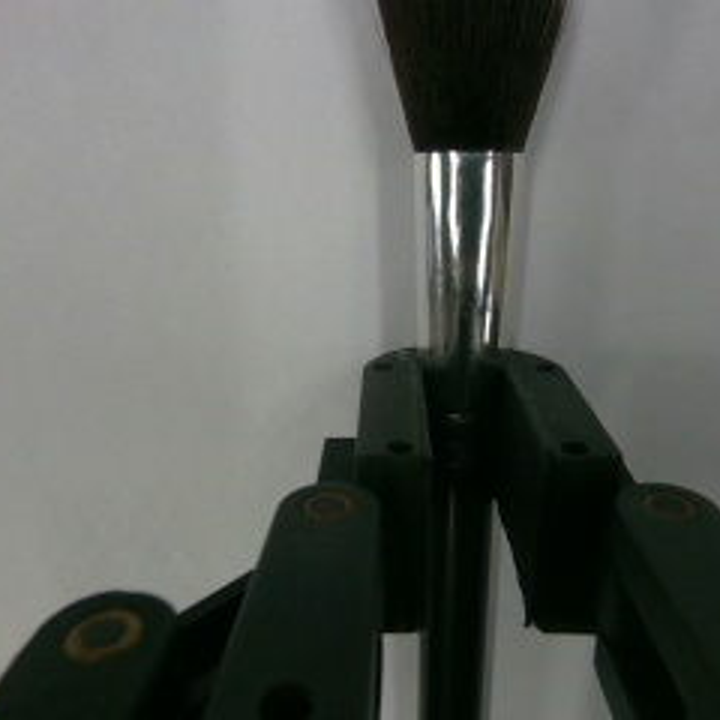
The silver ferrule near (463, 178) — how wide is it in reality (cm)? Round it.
1 centimetre
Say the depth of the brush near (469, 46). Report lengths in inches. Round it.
The depth is 3 inches.
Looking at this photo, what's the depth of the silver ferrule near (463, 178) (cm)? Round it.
8 centimetres, roughly.
